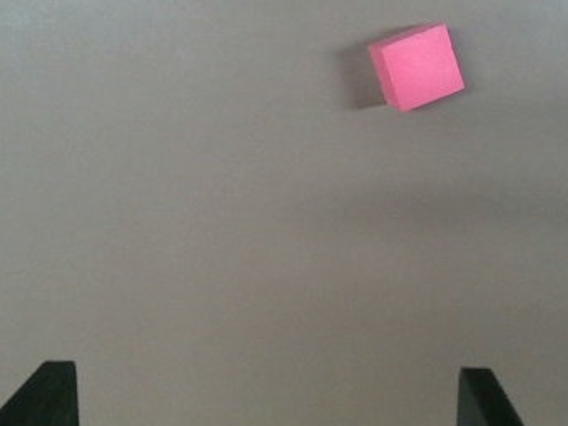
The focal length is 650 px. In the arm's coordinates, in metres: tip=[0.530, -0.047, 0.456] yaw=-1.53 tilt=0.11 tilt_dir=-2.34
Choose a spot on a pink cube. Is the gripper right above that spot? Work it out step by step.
Pink cube: at (416, 67)
Where the gripper would land: (261, 144)
Gap right in the image: about 0.135 m
Gap up in the image: about 0.072 m
Image right, in the arm's axes = (cos(yaw), sin(yaw)) = (cos(-1.53), sin(-1.53)) = (0.041, -0.999)
Image up, in the arm's axes = (-sin(yaw), cos(yaw)) = (0.999, 0.041)
Move = gap right * image right + gap up * image up = 0.135 * (0.041, -0.999) + 0.072 * (0.999, 0.041) = (0.077, -0.132) m
Goal = tip + move = (0.530, -0.047) + (0.077, -0.132) = (0.607, -0.179) m
Distance to move = sqrt(0.077^2 + (-0.132)^2) = 0.153 m
Lined up (within 0.02 m)? 0.153 >= 0.02, so no
